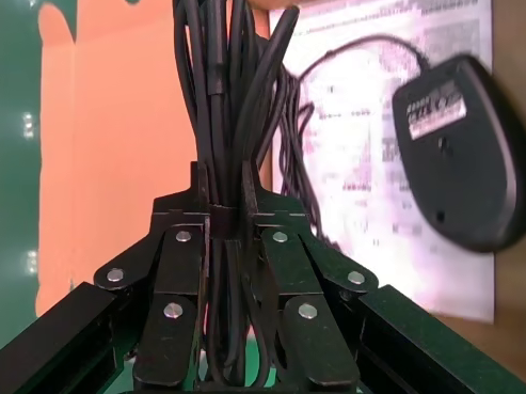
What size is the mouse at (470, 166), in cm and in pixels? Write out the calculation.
Physical size: about 10.5 cm
Edge pixels: (425, 68), (508, 246)
Size in pixels = sqrt((508 - 425)^2 + (246 - 68)^2) = 196 px
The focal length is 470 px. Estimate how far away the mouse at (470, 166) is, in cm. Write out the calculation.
Distance = focal length * physical size / size in pixels = 470 * 10.5 / 196 = 25.2 cm
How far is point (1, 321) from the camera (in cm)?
65.9
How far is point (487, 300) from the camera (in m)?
0.255
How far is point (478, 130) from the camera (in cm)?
24.1
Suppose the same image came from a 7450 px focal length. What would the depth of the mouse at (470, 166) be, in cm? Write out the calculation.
Distance = focal length * physical size / size in pixels = 7450 * 10.5 / 196 = 399.1 cm
